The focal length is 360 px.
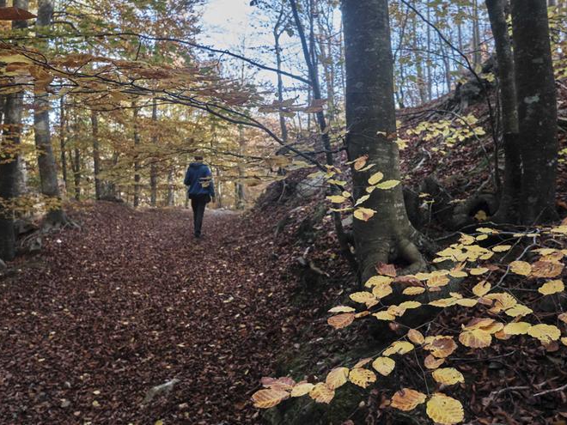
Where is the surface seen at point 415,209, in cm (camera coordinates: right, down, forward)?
(149, -4, 396)

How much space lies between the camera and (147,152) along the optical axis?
280 cm

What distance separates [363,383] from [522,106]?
9.10ft

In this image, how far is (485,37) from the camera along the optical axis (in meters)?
19.5

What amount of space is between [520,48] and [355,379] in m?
3.04

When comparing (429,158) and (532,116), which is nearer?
(532,116)

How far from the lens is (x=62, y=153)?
14.8 metres

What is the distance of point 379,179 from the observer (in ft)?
6.74

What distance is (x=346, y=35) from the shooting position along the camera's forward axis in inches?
117

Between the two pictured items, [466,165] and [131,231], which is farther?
[131,231]

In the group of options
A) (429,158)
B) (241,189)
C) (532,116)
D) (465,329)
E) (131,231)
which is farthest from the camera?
(241,189)

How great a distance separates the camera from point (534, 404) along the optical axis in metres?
1.93

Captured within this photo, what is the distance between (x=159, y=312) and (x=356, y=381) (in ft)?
15.6

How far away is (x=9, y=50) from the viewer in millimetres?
1669

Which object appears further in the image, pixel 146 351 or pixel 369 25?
pixel 146 351

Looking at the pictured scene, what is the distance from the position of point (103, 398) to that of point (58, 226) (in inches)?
254

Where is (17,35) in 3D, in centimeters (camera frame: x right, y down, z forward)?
(-239, -160, 341)

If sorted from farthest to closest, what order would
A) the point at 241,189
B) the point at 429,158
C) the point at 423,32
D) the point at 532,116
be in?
1. the point at 241,189
2. the point at 423,32
3. the point at 429,158
4. the point at 532,116

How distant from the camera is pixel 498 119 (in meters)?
3.54

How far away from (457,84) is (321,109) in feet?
25.4

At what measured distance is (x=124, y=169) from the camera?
2952 millimetres

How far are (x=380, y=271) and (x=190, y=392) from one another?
2.78 meters

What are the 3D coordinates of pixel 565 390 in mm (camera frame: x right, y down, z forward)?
(1573, 991, 1898)
